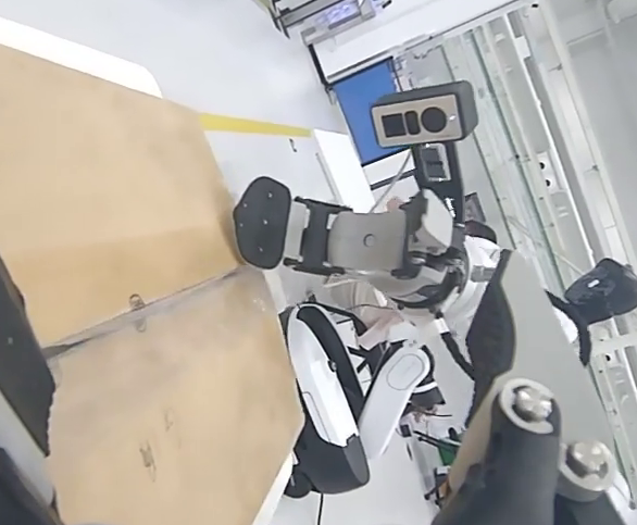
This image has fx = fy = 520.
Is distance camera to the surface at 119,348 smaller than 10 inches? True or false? True
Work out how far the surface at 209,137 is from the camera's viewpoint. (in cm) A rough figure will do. Somewhere near 261 centimetres.
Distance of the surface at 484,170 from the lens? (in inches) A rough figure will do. I'd estimate 335 inches.
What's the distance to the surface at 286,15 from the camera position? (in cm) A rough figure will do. That's 585 centimetres.
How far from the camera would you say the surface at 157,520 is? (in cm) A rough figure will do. Maybe 19 centimetres.
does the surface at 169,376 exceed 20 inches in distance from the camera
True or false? False
